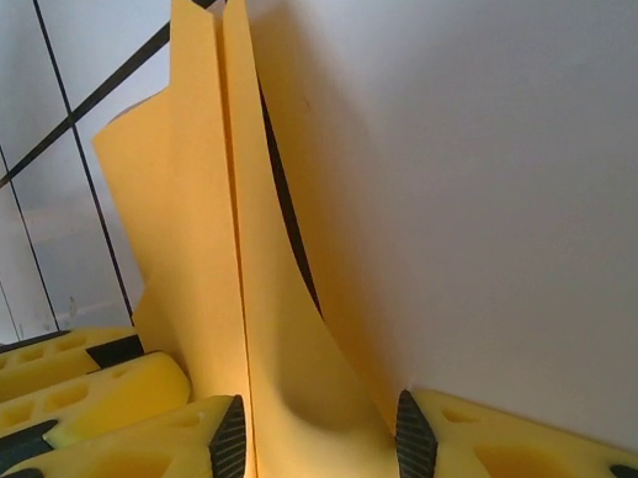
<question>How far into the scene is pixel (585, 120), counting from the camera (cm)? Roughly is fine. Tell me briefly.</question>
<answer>Maybe 6 cm.</answer>
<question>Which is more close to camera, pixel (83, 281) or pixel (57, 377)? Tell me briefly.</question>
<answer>The closer one is pixel (57, 377).</answer>
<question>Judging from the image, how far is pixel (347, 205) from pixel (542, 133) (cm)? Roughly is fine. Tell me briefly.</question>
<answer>approx 4 cm</answer>
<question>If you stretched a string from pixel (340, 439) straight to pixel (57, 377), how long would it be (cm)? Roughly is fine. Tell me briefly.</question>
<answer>About 9 cm, straight-line.</answer>
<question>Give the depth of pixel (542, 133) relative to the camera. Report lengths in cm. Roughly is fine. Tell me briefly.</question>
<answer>Looks like 6 cm.</answer>
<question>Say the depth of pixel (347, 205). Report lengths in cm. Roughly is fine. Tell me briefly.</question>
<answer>I'd estimate 9 cm.</answer>
